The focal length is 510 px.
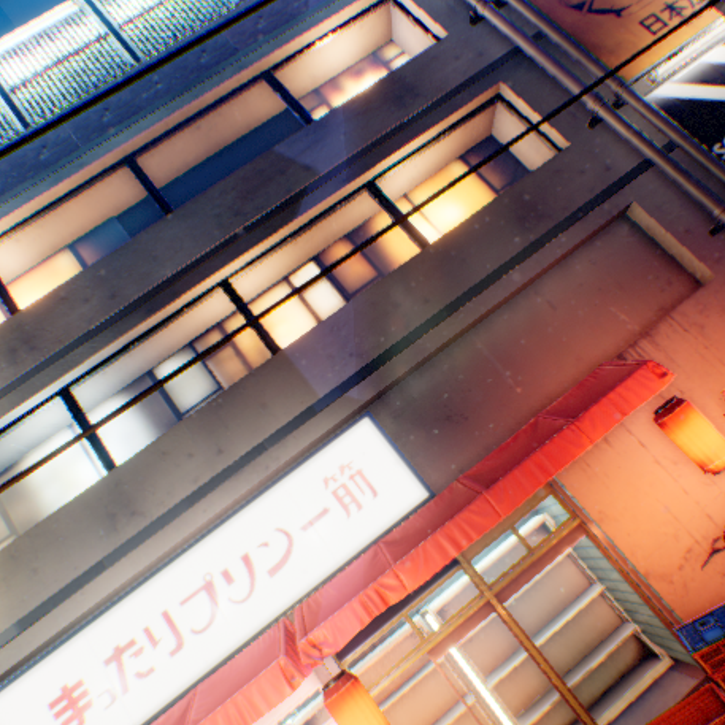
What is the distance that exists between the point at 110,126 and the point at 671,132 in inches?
354

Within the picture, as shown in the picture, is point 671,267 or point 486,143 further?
point 486,143

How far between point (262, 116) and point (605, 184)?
635 cm

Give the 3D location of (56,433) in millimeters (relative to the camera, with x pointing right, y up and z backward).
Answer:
(-4900, -1194, -8377)

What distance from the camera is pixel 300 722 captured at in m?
6.74

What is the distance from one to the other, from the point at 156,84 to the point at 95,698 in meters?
9.52

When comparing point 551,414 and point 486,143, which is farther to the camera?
point 486,143

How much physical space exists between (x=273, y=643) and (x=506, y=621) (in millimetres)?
2820

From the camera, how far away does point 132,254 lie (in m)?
8.22

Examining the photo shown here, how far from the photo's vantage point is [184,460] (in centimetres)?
693

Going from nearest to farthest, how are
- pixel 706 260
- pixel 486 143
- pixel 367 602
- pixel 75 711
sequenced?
pixel 367 602 < pixel 75 711 < pixel 706 260 < pixel 486 143

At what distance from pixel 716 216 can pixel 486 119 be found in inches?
164

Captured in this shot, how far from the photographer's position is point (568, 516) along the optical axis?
688 cm

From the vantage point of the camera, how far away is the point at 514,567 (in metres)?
6.18

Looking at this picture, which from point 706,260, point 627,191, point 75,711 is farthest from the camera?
point 627,191

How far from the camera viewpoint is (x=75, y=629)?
6.52 m

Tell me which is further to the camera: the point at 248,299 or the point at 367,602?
the point at 248,299

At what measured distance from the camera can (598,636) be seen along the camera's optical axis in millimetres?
7205

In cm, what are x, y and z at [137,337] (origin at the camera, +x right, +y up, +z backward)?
(-335, 33, -789)

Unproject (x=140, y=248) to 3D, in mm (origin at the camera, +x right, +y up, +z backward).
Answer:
(-3395, 1706, -8252)

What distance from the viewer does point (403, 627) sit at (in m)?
7.34

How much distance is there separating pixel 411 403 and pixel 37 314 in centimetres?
575

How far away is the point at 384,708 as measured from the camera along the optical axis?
22.0ft
